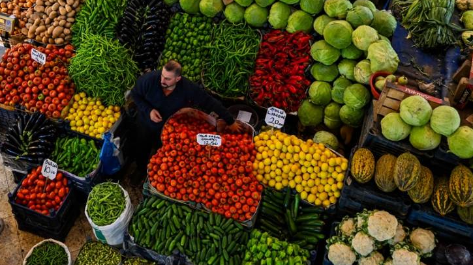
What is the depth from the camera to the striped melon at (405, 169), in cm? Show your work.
Edge pixels: (407, 152), (407, 191)
Real size across the view ≈ 33.0 cm
Apparent size = 191 - 152 = 39 px
Focal length ≈ 440 px
Distance = focal length × real size / apparent size = 440 × 33.0 / 39 = 372.3 cm
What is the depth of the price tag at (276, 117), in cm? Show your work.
Edge pixels: (265, 115), (285, 120)
Real size across the view ≈ 22.4 cm
Apparent size = √((285 - 265)² + (120 - 115)²) = 21 px
Distance = focal length × real size / apparent size = 440 × 22.4 / 21 = 469.3 cm
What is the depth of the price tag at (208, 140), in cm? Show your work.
Edge pixels: (196, 139), (221, 141)
Real size across the view ≈ 24.4 cm
Apparent size = √((221 - 196)² + (141 - 139)²) = 25 px
Distance = focal length × real size / apparent size = 440 × 24.4 / 25 = 429.4 cm
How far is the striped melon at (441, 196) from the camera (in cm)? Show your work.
Edge pixels: (436, 179), (445, 215)
Real size across the view ≈ 31.4 cm
Apparent size = √((445 - 436)² + (215 - 179)²) = 37 px
Distance = focal length × real size / apparent size = 440 × 31.4 / 37 = 373.4 cm
